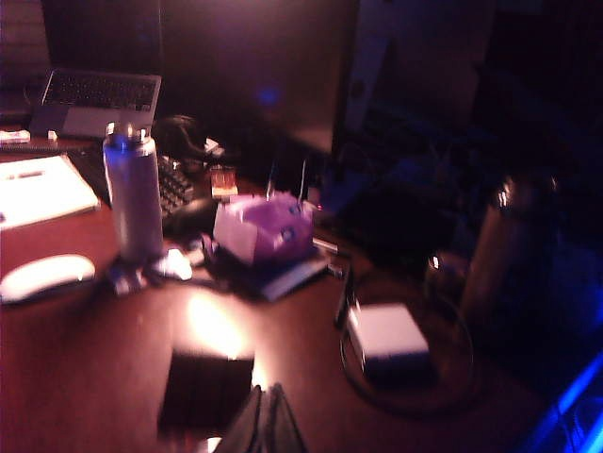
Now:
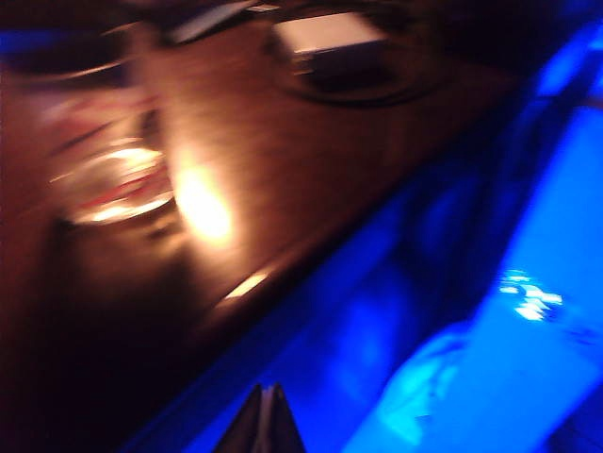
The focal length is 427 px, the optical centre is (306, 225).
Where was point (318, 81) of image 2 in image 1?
[377, 374]
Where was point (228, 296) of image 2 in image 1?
out of view
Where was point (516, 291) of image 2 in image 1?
out of view
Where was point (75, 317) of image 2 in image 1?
out of view
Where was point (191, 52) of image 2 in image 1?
[278, 313]
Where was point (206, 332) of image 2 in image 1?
out of view
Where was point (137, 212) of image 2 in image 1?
out of view
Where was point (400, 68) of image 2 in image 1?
[446, 370]
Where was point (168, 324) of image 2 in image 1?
out of view
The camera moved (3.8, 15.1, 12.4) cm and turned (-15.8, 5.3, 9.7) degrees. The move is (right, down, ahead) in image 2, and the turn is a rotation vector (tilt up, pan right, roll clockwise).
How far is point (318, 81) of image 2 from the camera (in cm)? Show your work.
Match in image 1: (377, 374)
Lens distortion: small
Without the rotation = (377, 374) rotated by (15.8, -5.3, -9.7) degrees = (347, 240)
Shift in y = 240 - 81 = 159 px
Pixels from centre = 240 - 225 = 15 px
Depth = (focal length × move down - pixels from centre × move ahead) / shift = (427 × 15.1 - 15 × 12.4) / 159 = (6447.7 - 186) / 159 = 6261.7 / 159 = 39.4 cm
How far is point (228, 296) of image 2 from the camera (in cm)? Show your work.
Match in image 1: out of view, so can't triangulate
Estimated depth ≈ 21.5 cm
